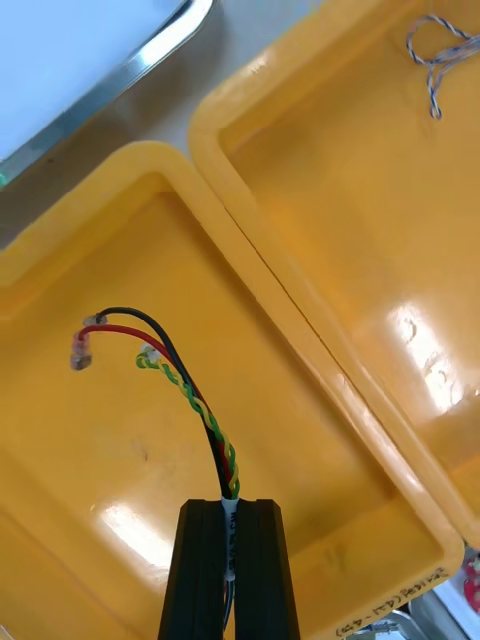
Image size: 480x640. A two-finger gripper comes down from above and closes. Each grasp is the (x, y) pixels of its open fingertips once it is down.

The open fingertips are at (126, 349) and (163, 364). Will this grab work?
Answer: No

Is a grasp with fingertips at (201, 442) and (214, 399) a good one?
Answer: No

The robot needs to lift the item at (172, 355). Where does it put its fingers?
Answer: [[155, 354], [193, 366]]

